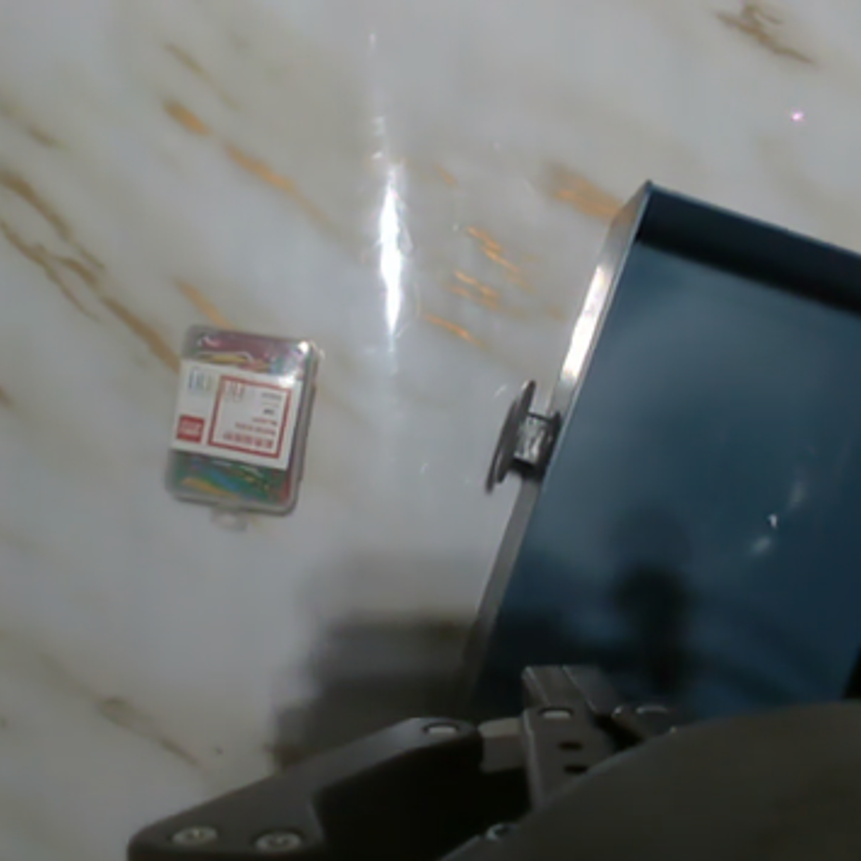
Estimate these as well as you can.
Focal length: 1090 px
Query: For a two-finger grasp, how wide is the small packet seen at (246, 374)? Answer in a sentence.
Result: The small packet seen at (246, 374) has a width of 5.2 cm.
Query: Could you estimate how far the small packet seen at (246, 374) is from the camera? Answer in a sentence.
Result: The small packet seen at (246, 374) has a depth from the camera of 43.0 cm.
